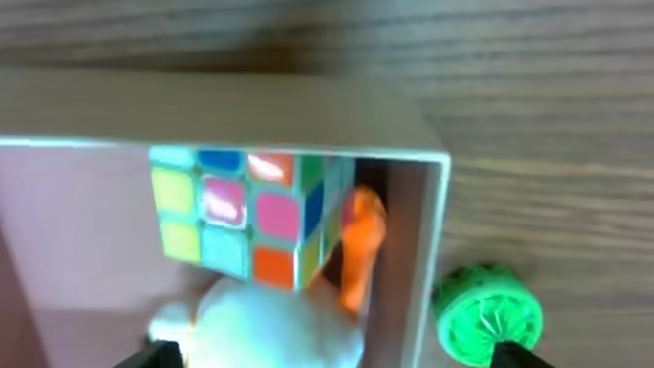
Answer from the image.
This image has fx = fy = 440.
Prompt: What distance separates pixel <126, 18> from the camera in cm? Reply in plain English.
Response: That's 18.3 centimeters.

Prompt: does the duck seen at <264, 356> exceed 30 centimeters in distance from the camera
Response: nope

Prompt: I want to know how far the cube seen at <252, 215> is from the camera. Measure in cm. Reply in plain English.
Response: That's 14.6 centimeters.

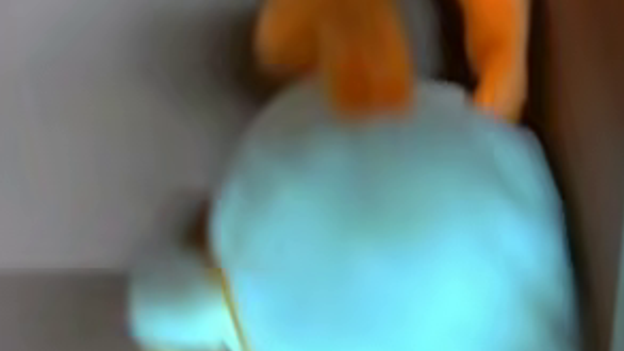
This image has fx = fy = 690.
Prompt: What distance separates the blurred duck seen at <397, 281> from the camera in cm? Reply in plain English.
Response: That's 12.6 centimeters.

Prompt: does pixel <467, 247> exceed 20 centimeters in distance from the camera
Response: nope

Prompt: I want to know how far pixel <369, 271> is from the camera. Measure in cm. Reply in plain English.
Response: That's 12.7 centimeters.

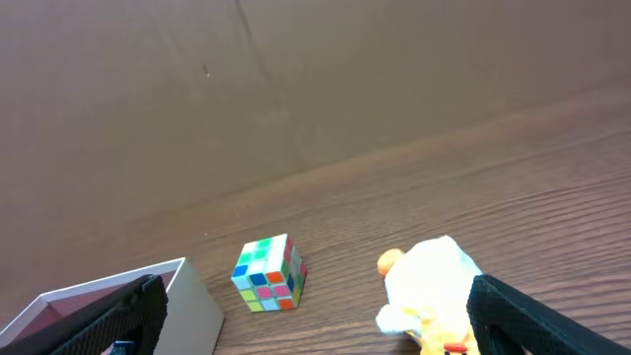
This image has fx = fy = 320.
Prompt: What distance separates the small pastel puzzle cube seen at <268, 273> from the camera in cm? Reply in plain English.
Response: That's 32.2 centimeters.

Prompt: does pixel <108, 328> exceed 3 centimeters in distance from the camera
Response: yep

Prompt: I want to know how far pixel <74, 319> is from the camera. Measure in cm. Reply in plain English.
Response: That's 6.6 centimeters.

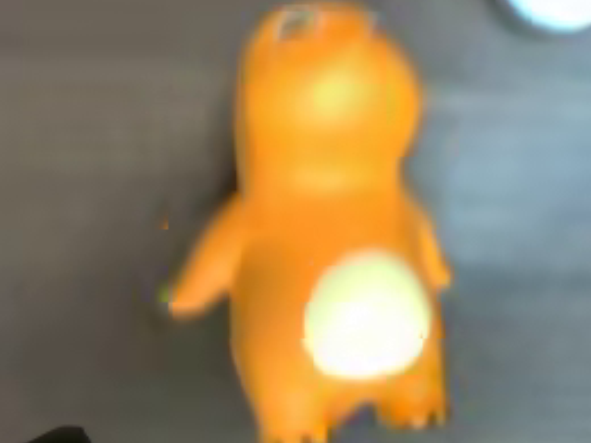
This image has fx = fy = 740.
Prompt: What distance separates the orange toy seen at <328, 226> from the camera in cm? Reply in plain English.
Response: That's 21.9 centimeters.

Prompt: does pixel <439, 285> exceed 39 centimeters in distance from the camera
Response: nope

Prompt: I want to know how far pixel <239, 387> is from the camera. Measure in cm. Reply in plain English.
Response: That's 29.1 centimeters.

